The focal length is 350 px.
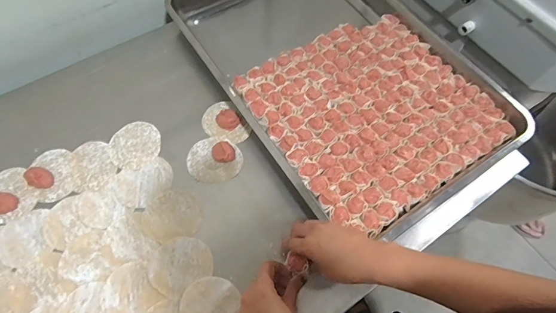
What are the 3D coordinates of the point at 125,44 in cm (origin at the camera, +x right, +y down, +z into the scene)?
(-29.2, -21.5, 67.1)

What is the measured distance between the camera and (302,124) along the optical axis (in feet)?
1.862

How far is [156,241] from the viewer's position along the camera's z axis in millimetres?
503

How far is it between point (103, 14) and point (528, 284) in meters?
0.749

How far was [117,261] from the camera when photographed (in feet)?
1.607

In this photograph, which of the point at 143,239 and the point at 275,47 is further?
the point at 275,47

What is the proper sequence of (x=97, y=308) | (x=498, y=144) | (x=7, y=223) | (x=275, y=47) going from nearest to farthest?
(x=97, y=308)
(x=7, y=223)
(x=498, y=144)
(x=275, y=47)

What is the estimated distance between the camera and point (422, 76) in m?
0.620

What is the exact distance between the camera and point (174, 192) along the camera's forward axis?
21.20 inches

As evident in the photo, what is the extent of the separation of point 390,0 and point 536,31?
0.274 m

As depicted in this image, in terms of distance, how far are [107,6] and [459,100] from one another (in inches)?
25.80

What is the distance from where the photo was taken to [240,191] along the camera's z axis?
0.542 metres

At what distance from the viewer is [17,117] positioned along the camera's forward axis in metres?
0.595

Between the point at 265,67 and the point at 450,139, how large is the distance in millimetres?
334

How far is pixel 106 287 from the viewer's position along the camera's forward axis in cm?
47.5

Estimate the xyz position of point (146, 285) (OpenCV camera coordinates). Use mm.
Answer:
(-179, 176, 477)

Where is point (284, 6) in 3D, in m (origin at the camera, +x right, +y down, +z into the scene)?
(0.016, -0.375, 0.873)

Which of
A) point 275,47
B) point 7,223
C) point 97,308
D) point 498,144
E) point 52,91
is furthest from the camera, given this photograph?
point 275,47

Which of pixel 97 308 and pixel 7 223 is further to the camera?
pixel 7 223

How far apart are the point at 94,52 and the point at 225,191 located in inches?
15.46

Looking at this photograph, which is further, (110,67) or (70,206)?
(110,67)

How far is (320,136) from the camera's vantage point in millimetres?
561

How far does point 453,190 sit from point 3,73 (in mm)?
772
